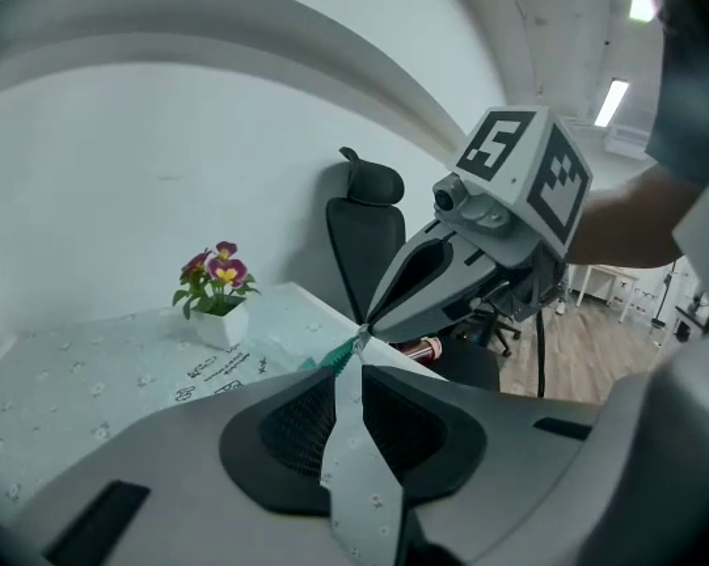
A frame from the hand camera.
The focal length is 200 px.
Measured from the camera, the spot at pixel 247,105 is 35 centimetres away.
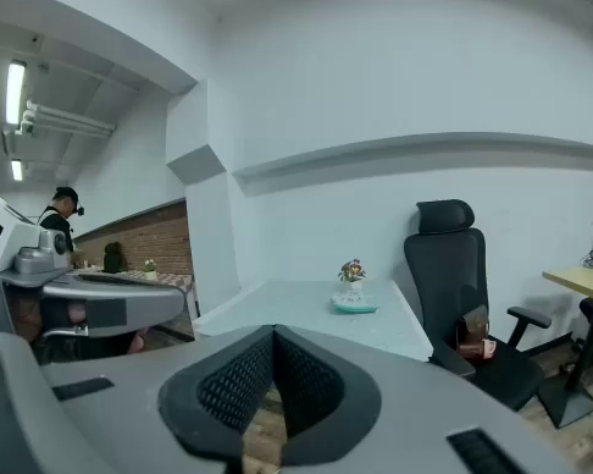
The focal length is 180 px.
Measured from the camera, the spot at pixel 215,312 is 72 centimetres away.
